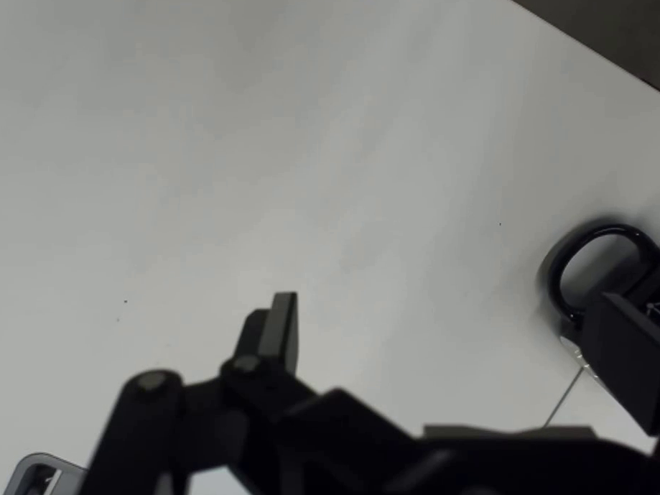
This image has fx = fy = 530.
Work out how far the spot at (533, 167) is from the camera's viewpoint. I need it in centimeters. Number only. 35.9
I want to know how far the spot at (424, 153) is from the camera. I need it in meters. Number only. 0.355
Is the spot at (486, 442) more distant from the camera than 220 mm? Nope
